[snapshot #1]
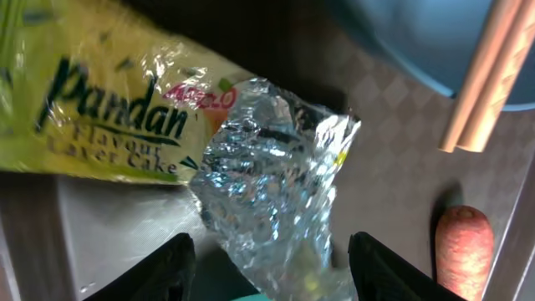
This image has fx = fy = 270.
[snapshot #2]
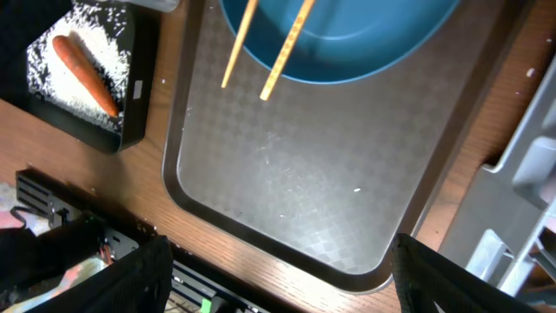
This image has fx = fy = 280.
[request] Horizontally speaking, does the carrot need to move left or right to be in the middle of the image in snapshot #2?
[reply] Right.
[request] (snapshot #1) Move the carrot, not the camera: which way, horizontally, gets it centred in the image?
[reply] Left.
